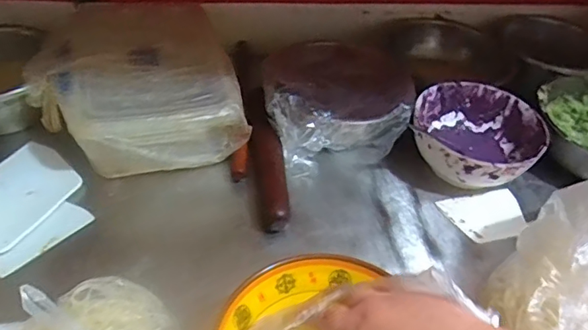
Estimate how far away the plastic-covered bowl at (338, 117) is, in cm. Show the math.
Opposite edges: (264, 98), (414, 98)
Actual span ≈ 22.7 cm
Span in the image = 414 - 264 = 150 px
Focal length ≈ 500 px
Distance from the camera = focal length × actual span / span in the image = 500 × 22.7 / 150 = 75.7 cm
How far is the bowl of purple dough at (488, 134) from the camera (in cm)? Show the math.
Opposite edges: (413, 134), (549, 134)
Actual span ≈ 19.4 cm
Span in the image = 549 - 413 = 136 px
Distance from the camera = focal length × actual span / span in the image = 500 × 19.4 / 136 = 71.3 cm
